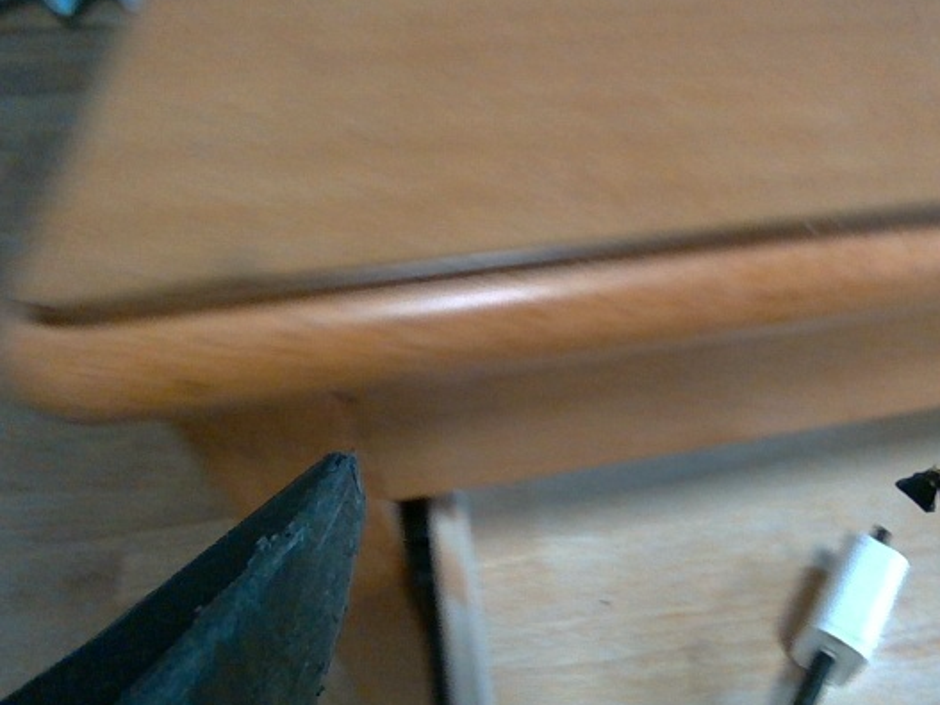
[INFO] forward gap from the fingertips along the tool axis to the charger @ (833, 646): 9.2 centimeters
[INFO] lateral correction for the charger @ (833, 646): right
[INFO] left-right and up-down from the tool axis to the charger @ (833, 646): right: 8.9 centimeters, down: 16.0 centimeters
